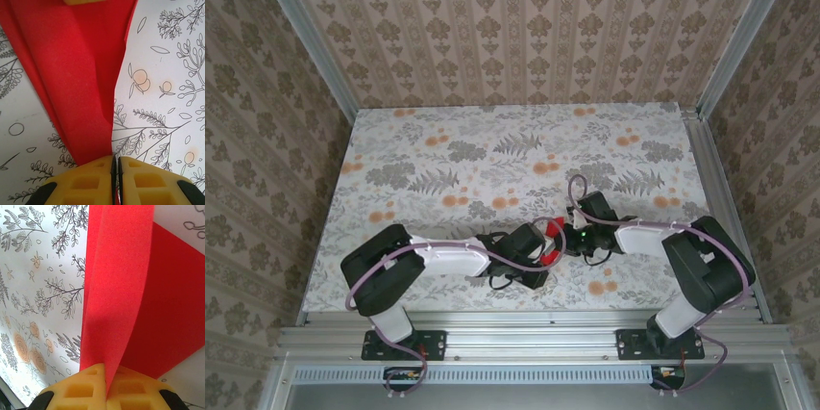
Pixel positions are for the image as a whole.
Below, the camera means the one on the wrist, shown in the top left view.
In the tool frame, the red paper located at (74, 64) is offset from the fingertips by 1 in left, 2 in up and 0 in forward.
